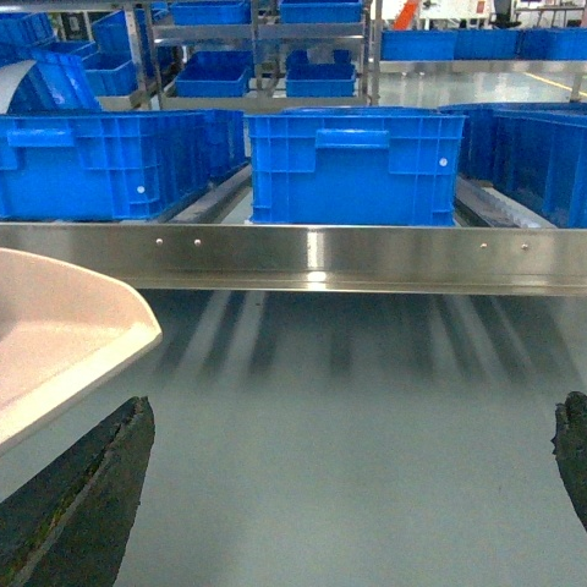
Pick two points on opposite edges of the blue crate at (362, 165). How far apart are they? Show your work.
Real size ≈ 30.2 cm
Edges: (253, 164), (457, 167)
Size in pixels = √((457 - 253)² + (167 - 164)²) = 204 px
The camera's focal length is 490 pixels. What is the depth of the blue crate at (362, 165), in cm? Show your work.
Distance from the camera = focal length · real size / size in pixels = 490 · 30.2 / 204 = 72.5 cm
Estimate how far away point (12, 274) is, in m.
0.308
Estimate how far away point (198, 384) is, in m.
1.000
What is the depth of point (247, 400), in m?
0.954
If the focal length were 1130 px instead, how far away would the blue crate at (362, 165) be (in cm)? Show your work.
Distance from the camera = focal length · real size / size in pixels = 1130 · 30.2 / 204 = 167.3 cm
